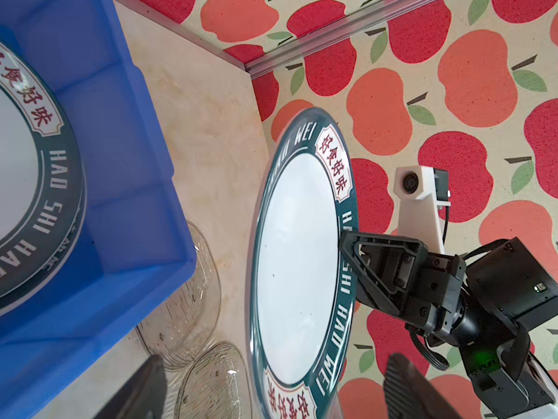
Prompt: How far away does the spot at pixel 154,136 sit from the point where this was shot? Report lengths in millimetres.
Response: 255 mm.

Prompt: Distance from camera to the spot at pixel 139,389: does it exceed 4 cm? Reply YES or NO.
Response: YES.

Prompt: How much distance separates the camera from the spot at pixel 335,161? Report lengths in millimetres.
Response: 239 mm.

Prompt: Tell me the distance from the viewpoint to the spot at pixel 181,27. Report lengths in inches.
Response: 21.3 in.

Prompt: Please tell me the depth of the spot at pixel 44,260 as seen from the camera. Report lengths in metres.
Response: 0.221 m.

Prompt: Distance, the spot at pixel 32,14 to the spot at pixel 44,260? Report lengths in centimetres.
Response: 18.6 cm.

